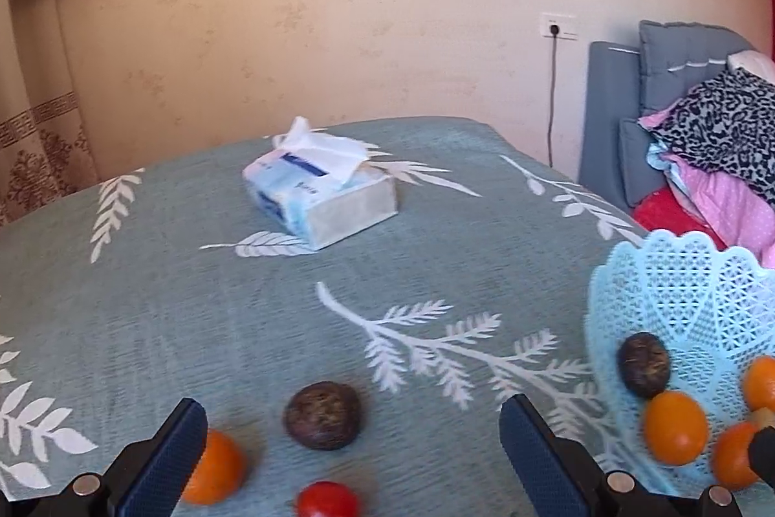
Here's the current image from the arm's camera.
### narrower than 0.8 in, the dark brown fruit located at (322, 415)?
No.

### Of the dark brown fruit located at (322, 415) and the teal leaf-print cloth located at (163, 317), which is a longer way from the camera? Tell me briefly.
The teal leaf-print cloth, I'd say.

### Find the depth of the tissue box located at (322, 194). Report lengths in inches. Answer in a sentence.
It's 12.3 in away.

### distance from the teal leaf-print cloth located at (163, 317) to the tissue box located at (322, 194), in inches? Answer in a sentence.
That's roughly 6.2 in.

